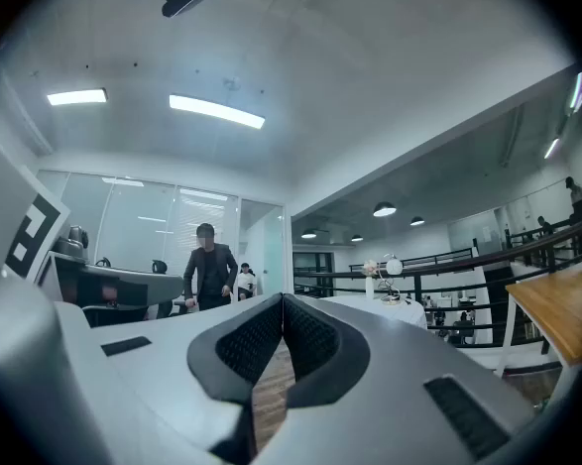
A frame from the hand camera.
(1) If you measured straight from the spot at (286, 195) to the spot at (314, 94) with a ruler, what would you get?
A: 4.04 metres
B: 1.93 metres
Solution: B
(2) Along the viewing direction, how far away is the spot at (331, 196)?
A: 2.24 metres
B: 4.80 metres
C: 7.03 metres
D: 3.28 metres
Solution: A
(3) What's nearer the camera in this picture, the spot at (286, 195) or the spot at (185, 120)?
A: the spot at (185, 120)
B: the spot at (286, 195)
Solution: A
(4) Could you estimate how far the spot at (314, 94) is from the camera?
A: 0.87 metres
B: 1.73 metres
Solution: B
